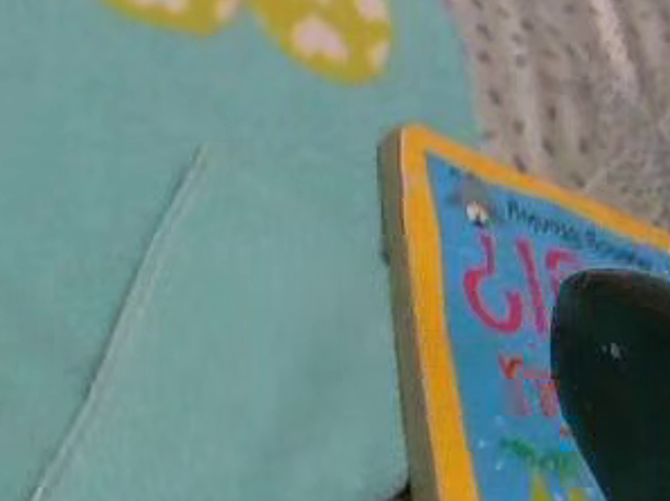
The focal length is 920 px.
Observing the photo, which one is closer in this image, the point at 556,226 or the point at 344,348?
the point at 344,348

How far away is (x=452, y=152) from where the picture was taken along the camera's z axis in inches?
12.51

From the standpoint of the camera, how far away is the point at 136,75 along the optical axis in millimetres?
267

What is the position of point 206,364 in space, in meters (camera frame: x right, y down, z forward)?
(-0.030, 0.027, 0.215)

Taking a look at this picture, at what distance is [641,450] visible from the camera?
90mm

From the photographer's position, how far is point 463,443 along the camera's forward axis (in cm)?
24.7

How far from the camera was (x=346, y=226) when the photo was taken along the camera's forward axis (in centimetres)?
27.6

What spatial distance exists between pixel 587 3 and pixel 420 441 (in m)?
0.27

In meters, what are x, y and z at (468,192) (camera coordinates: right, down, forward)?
(0.043, -0.019, 0.310)

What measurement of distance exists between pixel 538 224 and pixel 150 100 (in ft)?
0.46

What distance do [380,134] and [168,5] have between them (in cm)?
8.2

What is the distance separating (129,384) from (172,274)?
36 millimetres

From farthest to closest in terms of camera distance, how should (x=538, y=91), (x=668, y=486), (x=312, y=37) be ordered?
(x=538, y=91), (x=312, y=37), (x=668, y=486)

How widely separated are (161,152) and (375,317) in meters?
0.07

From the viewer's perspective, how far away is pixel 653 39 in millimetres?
453

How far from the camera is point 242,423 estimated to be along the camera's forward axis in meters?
0.21

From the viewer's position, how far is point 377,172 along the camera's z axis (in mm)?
300

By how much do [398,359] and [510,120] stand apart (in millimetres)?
144

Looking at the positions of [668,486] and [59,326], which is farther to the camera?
[59,326]

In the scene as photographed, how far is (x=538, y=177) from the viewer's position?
0.35 metres

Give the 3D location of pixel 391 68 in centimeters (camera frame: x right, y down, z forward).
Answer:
(2.0, -6.5, 33.4)

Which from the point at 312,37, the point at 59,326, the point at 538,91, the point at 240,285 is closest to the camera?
the point at 59,326

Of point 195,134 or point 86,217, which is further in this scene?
point 195,134
